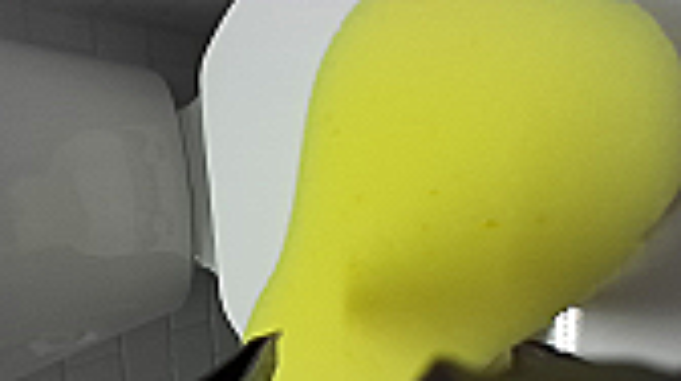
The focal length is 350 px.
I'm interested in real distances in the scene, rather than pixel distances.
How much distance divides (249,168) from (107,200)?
0.747 ft

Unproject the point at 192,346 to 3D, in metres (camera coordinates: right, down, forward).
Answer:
(-0.266, 0.294, 0.678)

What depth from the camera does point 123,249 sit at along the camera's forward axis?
1.426 ft

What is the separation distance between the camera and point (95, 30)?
542 millimetres

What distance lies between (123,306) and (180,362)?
0.890ft

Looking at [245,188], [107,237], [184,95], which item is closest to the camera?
[245,188]

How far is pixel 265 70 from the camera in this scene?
0.270 meters

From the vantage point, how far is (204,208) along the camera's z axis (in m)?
0.476

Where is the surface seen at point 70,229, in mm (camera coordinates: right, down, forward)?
(-293, 40, 397)

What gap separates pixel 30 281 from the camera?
377 millimetres

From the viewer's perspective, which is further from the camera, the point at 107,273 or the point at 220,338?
the point at 220,338

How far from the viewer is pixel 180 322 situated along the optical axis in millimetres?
661

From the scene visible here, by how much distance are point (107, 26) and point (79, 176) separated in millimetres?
292

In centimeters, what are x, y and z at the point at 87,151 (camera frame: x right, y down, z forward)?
(-28.3, -4.9, 40.9)

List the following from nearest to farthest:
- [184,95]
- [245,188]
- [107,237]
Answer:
[245,188] < [107,237] < [184,95]

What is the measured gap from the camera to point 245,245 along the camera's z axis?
0.327 metres

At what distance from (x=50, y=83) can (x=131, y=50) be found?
205 mm

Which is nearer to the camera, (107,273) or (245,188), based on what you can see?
(245,188)

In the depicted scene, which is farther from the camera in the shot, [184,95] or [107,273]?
[184,95]

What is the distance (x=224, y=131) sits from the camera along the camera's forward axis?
12.93 inches

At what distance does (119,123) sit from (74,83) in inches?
2.55

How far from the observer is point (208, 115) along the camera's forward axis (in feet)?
1.137

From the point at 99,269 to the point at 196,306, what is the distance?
0.951ft
